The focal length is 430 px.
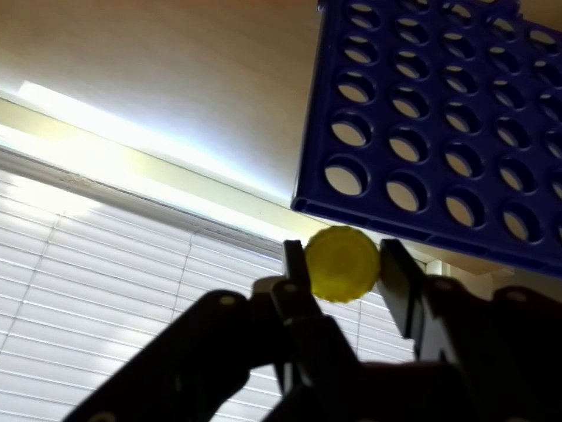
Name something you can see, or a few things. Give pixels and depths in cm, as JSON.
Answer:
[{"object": "yellow disc", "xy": [341, 267], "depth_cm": 15.7}]

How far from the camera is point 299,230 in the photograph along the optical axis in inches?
31.48

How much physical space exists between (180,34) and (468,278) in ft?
2.323

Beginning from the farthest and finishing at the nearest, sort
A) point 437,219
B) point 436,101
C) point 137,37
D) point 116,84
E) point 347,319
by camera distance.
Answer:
point 347,319
point 116,84
point 137,37
point 436,101
point 437,219

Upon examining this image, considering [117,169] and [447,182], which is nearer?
[447,182]

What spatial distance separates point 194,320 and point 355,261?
0.071m

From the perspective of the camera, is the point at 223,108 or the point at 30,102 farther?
the point at 30,102

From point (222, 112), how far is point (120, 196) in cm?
21.5

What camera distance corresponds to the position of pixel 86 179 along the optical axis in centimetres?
63.0

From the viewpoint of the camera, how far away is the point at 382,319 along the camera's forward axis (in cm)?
78.5

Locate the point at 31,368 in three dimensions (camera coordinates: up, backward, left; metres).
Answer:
(-0.193, -0.517, 0.307)

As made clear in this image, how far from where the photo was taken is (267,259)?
724mm

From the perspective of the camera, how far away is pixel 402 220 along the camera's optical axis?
22.3 cm

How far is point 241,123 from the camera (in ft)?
1.878

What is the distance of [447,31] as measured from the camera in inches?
11.71

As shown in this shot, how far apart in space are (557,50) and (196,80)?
0.359 m

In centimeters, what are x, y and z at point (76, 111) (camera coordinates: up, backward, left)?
(14.6, -62.2, 29.9)

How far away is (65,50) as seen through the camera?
502mm
